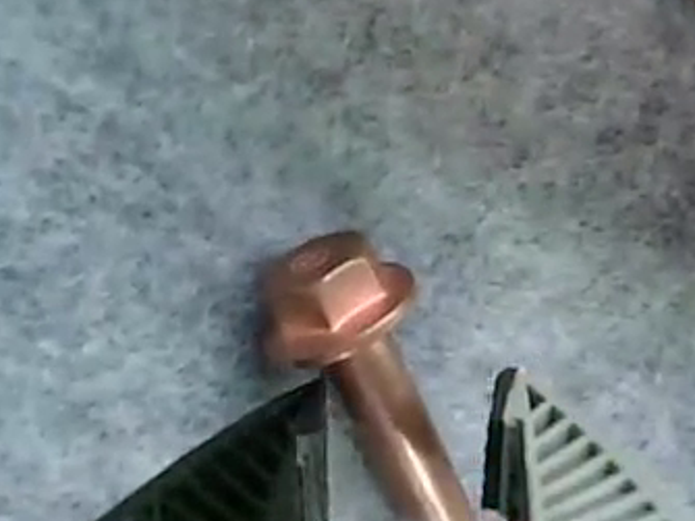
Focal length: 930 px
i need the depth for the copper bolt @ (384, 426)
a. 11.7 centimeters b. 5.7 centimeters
a
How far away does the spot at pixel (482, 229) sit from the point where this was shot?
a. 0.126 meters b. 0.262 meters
a
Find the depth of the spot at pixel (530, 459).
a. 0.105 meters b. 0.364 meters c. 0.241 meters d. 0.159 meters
a
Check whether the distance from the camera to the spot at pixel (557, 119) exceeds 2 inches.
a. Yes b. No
a
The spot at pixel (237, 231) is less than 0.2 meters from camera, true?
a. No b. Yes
b
